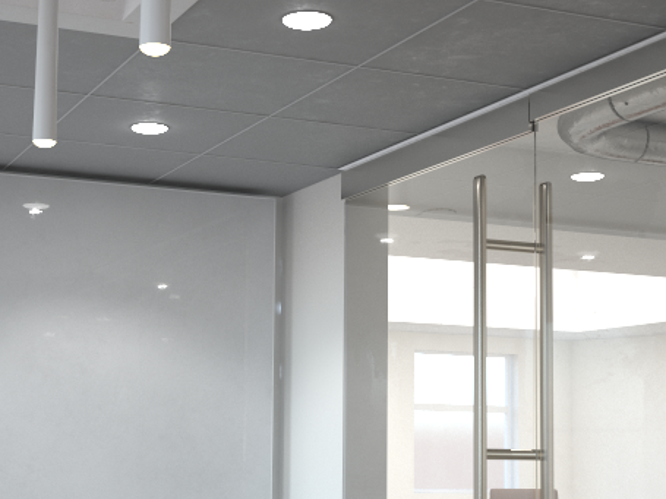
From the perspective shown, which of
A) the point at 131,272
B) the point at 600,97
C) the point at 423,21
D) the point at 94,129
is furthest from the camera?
the point at 131,272

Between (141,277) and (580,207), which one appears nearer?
(580,207)

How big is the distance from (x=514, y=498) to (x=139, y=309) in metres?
3.03

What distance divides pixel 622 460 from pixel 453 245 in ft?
5.78

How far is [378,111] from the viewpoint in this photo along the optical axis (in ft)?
22.6

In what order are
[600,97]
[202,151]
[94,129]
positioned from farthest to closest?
[202,151], [94,129], [600,97]

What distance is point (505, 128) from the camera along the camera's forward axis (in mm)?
6669

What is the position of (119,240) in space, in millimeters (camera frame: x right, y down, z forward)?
(-1388, -59, 8370)

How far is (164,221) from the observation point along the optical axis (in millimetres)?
8528

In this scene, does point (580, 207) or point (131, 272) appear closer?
point (580, 207)

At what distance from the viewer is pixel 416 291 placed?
7365 mm

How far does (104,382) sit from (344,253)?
174 centimetres

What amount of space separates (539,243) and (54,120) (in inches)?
124

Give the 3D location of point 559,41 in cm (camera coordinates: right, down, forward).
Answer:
(96, -88, 576)

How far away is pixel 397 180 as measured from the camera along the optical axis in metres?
7.66

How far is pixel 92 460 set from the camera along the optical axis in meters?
8.09

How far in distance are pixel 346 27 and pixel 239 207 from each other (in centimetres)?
339

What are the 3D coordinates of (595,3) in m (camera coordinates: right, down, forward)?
(1.02, -0.96, 5.29)

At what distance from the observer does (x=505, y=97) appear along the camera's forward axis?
6642 millimetres

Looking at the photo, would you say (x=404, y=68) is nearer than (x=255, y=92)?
Yes

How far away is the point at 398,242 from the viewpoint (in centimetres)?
759

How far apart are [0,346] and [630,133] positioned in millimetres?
4082

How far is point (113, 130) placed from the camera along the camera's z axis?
7264 millimetres
